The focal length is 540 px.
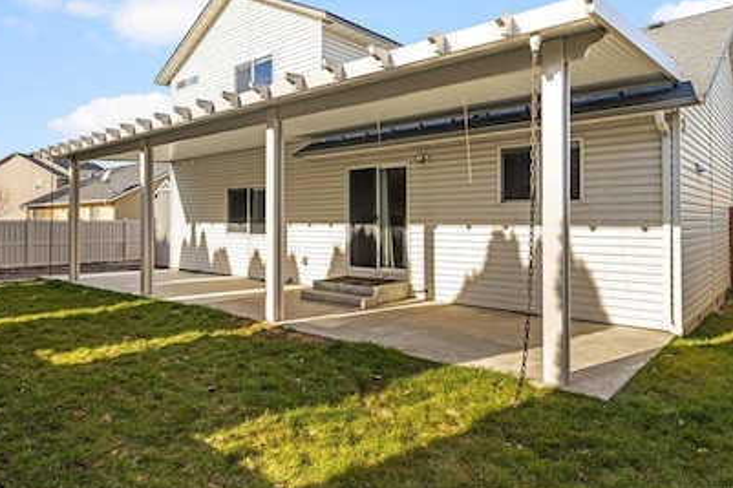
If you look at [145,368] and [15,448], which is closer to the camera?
[15,448]

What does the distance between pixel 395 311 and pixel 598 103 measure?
394cm

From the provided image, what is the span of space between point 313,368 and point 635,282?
4500 millimetres

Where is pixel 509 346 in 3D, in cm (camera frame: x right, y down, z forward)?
(156, 112, 617)

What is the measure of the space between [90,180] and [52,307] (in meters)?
23.8

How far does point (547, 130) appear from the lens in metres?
4.65

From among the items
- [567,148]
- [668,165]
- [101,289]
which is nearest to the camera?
[567,148]

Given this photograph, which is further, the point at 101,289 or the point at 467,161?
the point at 101,289

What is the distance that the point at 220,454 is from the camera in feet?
11.6

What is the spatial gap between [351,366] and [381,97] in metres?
2.82

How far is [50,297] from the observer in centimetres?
946

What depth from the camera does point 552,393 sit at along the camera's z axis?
181 inches

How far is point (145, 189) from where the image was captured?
386 inches

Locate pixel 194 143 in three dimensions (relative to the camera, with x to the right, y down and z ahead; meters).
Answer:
(-3.61, -2.11, 10.84)

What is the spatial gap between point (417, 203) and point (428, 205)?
229 mm

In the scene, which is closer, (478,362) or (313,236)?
(478,362)

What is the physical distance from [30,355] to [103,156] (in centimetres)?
657

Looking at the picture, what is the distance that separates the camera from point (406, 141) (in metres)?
8.83

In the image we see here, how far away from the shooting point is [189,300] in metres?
8.98

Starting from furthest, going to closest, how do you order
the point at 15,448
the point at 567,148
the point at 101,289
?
1. the point at 101,289
2. the point at 567,148
3. the point at 15,448

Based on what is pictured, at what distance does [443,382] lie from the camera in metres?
4.81

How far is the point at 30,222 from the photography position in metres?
15.1

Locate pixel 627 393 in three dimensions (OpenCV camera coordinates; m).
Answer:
(2.12, 1.21, 4.66)
